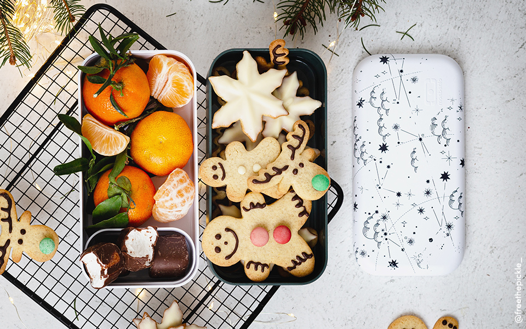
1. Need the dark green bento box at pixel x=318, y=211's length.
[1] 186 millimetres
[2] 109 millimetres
1
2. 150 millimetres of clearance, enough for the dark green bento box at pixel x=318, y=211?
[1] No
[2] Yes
2
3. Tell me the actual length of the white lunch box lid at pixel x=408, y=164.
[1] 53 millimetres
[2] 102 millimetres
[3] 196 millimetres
3
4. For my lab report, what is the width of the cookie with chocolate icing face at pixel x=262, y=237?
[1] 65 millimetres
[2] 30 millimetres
1
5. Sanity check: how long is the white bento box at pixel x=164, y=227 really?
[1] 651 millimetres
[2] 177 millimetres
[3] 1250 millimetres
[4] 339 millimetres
2
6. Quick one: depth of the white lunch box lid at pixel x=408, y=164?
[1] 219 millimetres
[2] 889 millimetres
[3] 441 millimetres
3
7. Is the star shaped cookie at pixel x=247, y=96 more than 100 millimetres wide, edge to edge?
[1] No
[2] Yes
1
